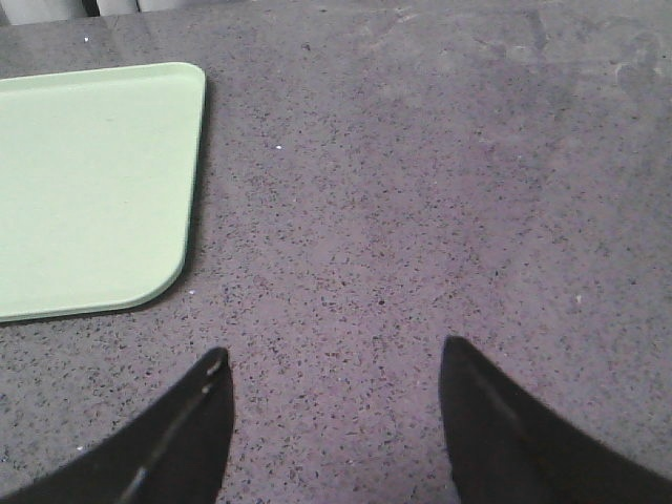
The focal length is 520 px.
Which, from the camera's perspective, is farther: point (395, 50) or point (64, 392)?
point (395, 50)

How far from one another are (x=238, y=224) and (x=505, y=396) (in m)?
0.289

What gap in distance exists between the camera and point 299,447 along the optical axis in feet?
0.841

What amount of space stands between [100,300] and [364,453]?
0.575 ft

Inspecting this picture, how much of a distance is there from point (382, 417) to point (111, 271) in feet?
0.638

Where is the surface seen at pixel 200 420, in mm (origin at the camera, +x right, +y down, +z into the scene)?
(-22, 30, 87)

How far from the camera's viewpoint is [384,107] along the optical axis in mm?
437

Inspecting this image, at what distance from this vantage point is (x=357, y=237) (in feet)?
1.126

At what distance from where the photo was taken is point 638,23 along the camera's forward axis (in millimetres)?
499

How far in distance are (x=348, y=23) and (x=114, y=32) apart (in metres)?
0.246

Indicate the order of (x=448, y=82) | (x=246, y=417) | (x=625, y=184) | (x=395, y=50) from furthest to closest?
(x=395, y=50), (x=448, y=82), (x=625, y=184), (x=246, y=417)

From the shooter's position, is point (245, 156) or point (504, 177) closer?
point (504, 177)

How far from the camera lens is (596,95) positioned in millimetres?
430

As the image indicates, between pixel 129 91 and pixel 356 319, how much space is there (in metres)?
0.316

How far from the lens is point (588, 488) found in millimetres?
62

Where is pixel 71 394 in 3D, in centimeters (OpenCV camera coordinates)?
(-14.1, 8.4, 28.2)

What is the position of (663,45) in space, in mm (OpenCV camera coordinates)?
(300, -176, 472)

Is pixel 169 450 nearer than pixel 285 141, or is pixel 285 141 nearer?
pixel 169 450

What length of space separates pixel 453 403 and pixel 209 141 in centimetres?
35.9

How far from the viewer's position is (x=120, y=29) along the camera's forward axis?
554 mm

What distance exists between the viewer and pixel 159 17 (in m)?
0.567

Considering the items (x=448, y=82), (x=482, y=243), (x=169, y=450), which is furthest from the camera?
(x=448, y=82)

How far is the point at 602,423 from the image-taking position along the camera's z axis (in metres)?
0.256
